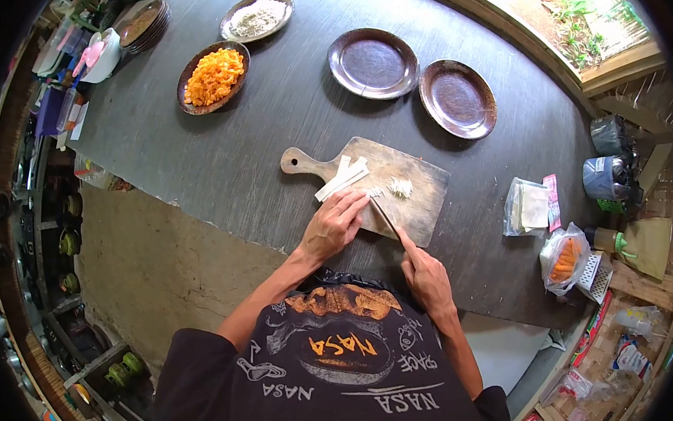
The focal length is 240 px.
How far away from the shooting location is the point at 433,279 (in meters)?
0.37

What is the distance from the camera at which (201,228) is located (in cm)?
142.7

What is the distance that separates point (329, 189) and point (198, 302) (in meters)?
1.62

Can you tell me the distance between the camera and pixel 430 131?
44.5 cm

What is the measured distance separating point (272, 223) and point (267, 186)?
0.238 feet

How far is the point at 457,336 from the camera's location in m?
0.35

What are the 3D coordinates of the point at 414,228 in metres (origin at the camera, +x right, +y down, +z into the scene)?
(0.149, 0.034, 0.439)

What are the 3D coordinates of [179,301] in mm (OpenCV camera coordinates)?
(-1241, 707, 1464)

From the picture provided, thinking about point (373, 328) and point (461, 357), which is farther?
point (461, 357)

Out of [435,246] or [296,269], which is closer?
[296,269]

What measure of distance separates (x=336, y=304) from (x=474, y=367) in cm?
31.6

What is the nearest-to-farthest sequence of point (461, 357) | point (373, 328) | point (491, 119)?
point (373, 328) < point (461, 357) < point (491, 119)

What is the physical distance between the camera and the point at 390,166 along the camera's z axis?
0.43m

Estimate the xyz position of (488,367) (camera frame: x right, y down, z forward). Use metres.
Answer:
(0.550, 0.558, 0.576)

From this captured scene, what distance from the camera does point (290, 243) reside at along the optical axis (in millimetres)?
453

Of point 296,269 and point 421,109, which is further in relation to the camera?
point 421,109

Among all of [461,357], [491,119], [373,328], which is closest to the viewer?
[373,328]

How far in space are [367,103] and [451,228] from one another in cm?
31.1

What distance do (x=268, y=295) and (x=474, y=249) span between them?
0.44 meters

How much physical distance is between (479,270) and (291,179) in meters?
0.46

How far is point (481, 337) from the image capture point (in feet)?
1.88

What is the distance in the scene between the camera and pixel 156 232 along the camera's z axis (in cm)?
148.5

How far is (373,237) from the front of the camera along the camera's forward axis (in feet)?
1.49
